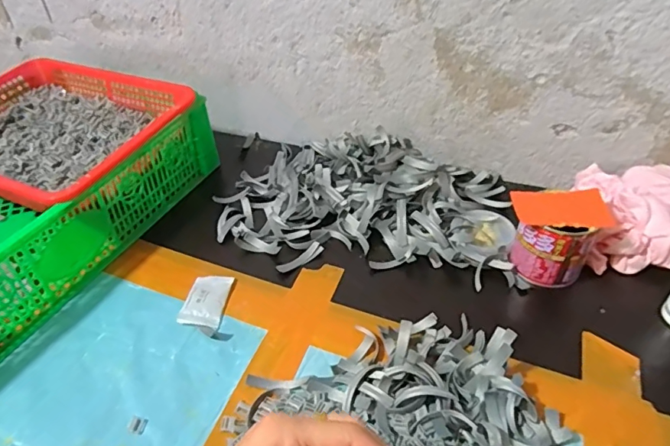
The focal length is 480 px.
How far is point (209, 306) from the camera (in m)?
0.47
